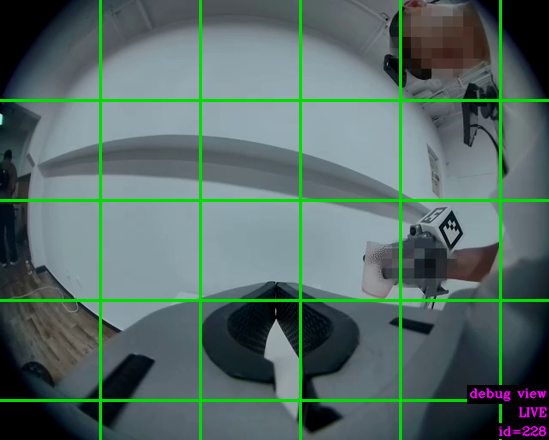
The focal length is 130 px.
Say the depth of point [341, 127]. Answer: 21.8 inches
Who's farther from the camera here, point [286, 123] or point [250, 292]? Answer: Point [286, 123]
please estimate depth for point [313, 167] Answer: 24.9 inches
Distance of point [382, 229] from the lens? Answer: 32.4 inches
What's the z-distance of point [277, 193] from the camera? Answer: 25.9 inches
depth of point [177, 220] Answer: 22.3 inches
